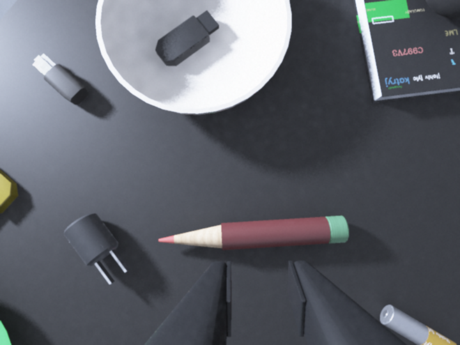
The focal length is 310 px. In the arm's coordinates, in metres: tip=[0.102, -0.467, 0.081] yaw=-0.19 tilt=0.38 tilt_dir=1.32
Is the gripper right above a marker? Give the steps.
Marker: pixel (267, 233)
Where the gripper would land: (245, 247)
Error right in the picture: about 0.015 m
Error up in the picture: about 0.010 m
Picture right, in the arm's axes = (cos(yaw), sin(yaw)) = (cos(-0.19), sin(-0.19)) = (0.982, -0.189)
Picture up, in the arm's axes = (-sin(yaw), cos(yaw)) = (0.189, 0.982)
Move = error right * picture right + error up * picture up = 0.015 * (0.982, -0.189) + 0.010 * (0.189, 0.982) = (0.017, 0.007) m
Goal = tip + move = (0.102, -0.467) + (0.017, 0.007) = (0.119, -0.460) m
Length of the move = sqrt(0.017^2 + 0.007^2) = 0.018 m
Lined up (within 0.02 m)? 0.018 < 0.02, so yes
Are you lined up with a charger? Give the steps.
Charger: pixel (94, 243)
Where the gripper would land: (245, 247)
Error right in the picture: about -0.100 m
Error up in the picture: about 0.005 m
Picture right, in the arm's axes = (cos(yaw), sin(yaw)) = (cos(-0.19), sin(-0.19)) = (0.982, -0.189)
Picture up, in the arm's axes = (-sin(yaw), cos(yaw)) = (0.189, 0.982)
Move = error right * picture right + error up * picture up = -0.100 * (0.982, -0.189) + 0.005 * (0.189, 0.982) = (-0.097, 0.024) m
Goal = tip + move = (0.102, -0.467) + (-0.097, 0.024) = (0.005, -0.443) m
Length of the move = sqrt((-0.097)^2 + 0.024^2) = 0.100 m
Lined up (within 0.02 m)? 0.100 >= 0.02, so no
